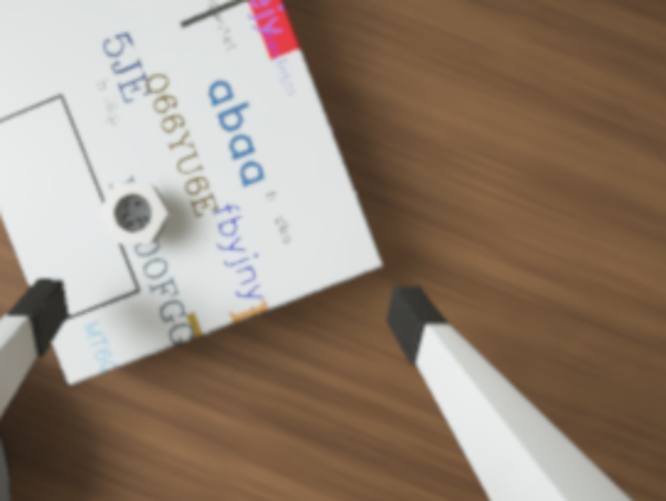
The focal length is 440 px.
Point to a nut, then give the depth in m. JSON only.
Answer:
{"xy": [116, 212], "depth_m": 0.133}

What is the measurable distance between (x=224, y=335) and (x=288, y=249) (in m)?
0.053

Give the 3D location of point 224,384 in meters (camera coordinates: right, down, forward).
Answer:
(-0.046, 0.056, 0.177)

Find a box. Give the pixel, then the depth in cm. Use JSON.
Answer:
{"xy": [160, 101], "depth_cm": 14.2}

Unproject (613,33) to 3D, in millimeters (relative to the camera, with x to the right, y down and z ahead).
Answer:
(104, -84, 204)

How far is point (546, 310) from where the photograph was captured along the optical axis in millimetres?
202

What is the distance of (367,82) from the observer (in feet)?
0.611

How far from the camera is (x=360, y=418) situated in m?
0.188

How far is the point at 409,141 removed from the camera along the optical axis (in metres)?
0.190

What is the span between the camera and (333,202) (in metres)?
0.154

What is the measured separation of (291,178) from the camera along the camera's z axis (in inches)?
5.93

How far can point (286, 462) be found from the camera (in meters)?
0.183

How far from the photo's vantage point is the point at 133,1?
0.139 meters

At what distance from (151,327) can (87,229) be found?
4.1cm
